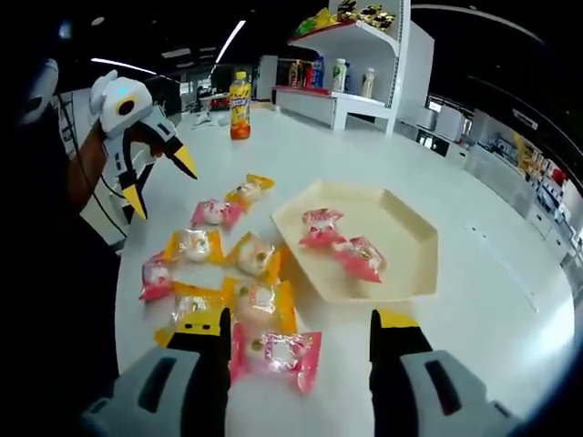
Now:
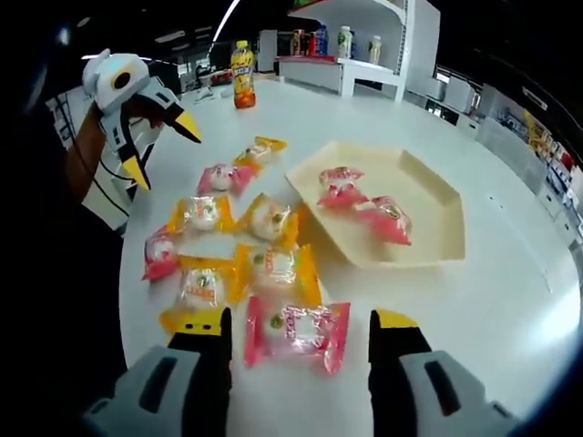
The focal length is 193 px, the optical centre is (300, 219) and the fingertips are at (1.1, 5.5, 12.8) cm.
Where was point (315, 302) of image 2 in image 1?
[291, 330]
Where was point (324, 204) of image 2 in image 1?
[305, 243]
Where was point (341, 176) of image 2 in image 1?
[321, 218]
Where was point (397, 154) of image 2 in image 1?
[379, 193]
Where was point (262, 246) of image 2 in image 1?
[247, 280]
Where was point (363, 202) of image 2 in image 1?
[341, 242]
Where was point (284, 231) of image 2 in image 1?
[267, 268]
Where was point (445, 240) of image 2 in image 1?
[418, 276]
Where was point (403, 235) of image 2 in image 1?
[374, 274]
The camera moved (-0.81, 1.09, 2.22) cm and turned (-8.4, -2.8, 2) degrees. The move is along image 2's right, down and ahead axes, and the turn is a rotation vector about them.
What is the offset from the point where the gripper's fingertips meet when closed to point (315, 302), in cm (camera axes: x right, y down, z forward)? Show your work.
Same point in image 1: (291, 330)
Lens distortion: too large to triangulate
Depth: about 12.0 cm
Right of the camera: about 1.0 cm
Down from the camera: about 5.6 cm
Offset = (right, down, depth) - fingertips = (1.0, 5.6, 12.0) - (1.1, 5.5, 12.8) = (-0.1, 0.1, -0.8) cm
If I closed now, would that point be between the fingertips? yes
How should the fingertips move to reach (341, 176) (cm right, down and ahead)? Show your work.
Same point in image 1: (321, 218)
Lens distortion: too large to triangulate
Depth: about 19.6 cm
Right of the camera: about 4.3 cm
Down from the camera: about -4.5 cm
Offset = (right, down, depth) - fingertips = (4.3, -4.5, 19.6) - (1.1, 5.5, 12.8) = (3.2, -10.0, 6.8) cm
If I closed now, would that point be between the fingertips? no
